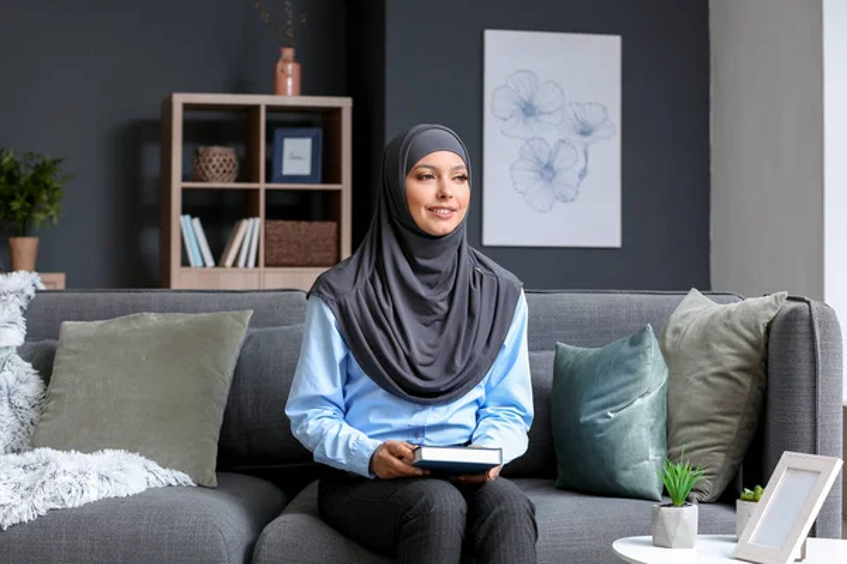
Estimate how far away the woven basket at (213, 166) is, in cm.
569.5
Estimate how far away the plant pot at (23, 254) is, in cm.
564.5
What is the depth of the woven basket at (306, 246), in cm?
566.4
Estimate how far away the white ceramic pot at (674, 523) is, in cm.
216.4
